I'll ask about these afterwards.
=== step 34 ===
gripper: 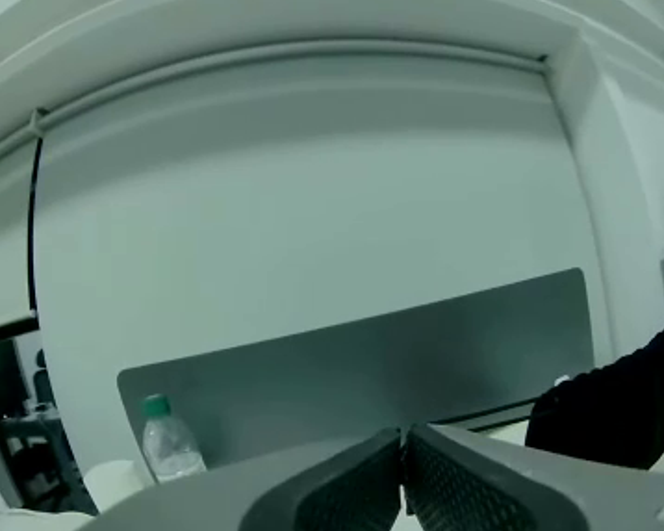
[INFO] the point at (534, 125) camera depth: 0.733 m
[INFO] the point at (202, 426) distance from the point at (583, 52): 1.407 m
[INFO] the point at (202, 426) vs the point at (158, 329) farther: The point at (158, 329)
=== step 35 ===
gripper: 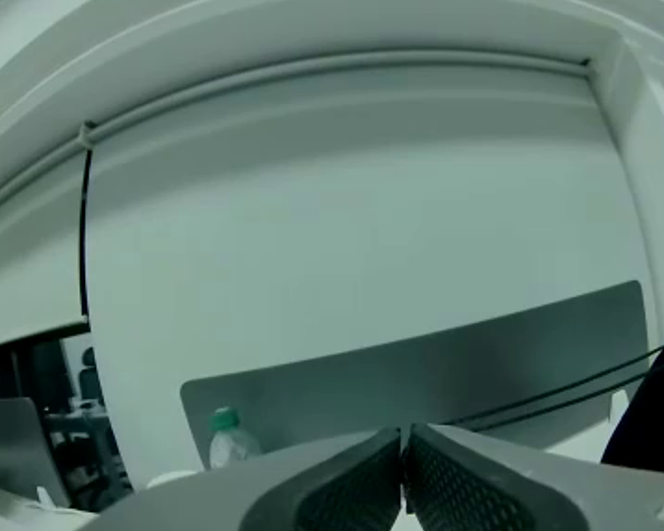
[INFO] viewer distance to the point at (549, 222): 0.612 m
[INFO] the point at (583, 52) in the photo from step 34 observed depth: 0.587 m
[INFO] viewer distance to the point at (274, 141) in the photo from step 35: 0.730 m
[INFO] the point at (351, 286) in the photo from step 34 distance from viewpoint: 0.657 m
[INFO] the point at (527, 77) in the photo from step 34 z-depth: 0.760 m
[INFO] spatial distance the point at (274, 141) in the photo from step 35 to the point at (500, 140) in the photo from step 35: 0.611 m
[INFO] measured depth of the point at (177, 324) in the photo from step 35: 0.695 m
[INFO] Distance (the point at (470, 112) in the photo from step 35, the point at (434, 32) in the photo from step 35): 0.267 m
